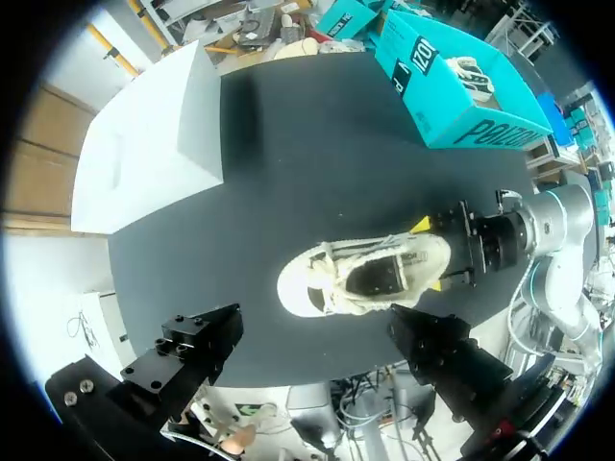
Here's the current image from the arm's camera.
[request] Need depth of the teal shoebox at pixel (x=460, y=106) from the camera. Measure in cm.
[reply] Approximately 18.5 cm.
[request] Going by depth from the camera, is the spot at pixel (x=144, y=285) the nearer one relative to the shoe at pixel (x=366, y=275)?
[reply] No.
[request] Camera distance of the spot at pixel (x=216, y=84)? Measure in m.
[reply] Approximately 0.350 m.
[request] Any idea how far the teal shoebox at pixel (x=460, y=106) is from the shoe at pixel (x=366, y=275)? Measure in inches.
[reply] Approximately 11.1 in.
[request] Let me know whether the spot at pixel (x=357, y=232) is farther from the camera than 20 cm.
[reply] Yes.
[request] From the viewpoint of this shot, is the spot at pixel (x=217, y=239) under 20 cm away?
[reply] No.
